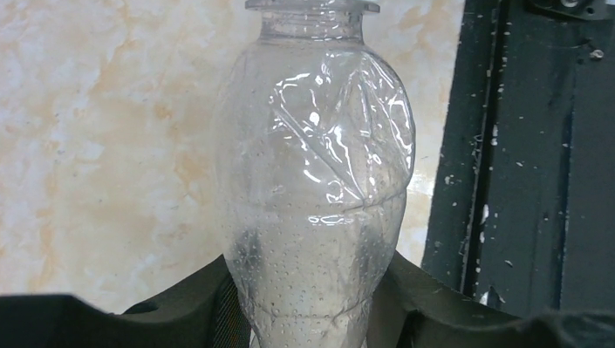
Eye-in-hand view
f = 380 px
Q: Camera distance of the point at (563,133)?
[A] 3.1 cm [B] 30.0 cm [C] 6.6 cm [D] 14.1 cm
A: B
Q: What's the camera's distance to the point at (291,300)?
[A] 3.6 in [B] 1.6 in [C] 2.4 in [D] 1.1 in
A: A
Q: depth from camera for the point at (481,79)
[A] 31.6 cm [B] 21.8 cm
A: A
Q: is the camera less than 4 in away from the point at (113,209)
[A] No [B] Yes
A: A
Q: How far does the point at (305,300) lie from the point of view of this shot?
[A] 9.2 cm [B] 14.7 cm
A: A
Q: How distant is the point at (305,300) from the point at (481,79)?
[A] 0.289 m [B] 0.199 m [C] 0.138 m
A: A
